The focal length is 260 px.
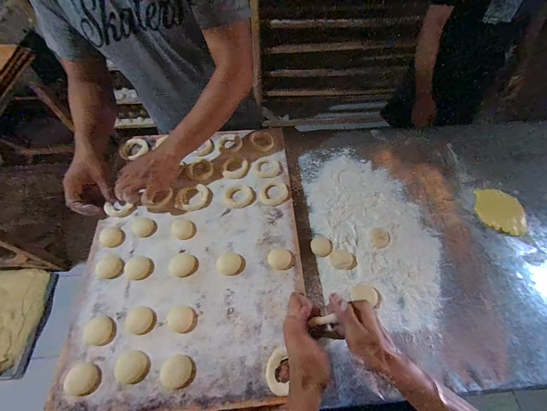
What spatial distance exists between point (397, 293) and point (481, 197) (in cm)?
33.7

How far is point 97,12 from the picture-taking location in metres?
0.54

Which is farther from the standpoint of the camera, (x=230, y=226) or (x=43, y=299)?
(x=43, y=299)

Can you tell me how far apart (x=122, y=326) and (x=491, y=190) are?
0.86m

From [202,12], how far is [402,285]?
2.246 feet

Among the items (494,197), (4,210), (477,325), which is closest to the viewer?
(477,325)

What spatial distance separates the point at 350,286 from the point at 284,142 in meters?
0.39

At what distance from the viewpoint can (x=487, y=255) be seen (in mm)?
561

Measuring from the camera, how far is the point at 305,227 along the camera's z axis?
605mm

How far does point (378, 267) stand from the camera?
553mm

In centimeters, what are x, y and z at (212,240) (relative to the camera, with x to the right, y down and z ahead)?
(-12.7, 7.2, 54.0)

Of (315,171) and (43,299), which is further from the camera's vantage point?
(43,299)

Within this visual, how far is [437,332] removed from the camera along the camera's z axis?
49.1 centimetres

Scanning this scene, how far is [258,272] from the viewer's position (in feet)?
1.67

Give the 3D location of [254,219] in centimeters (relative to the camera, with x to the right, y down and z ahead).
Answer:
(-4.2, 3.1, 56.6)

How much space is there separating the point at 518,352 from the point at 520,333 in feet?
0.12

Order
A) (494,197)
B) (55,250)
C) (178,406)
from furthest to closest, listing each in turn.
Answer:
(55,250), (494,197), (178,406)

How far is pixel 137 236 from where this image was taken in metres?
0.55

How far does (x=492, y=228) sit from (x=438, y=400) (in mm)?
458

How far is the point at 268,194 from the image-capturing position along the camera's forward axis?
0.60 m

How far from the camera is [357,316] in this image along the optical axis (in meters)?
0.34

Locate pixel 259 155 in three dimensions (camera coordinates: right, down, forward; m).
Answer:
(-0.035, -0.127, 0.655)

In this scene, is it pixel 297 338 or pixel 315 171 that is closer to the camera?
pixel 297 338
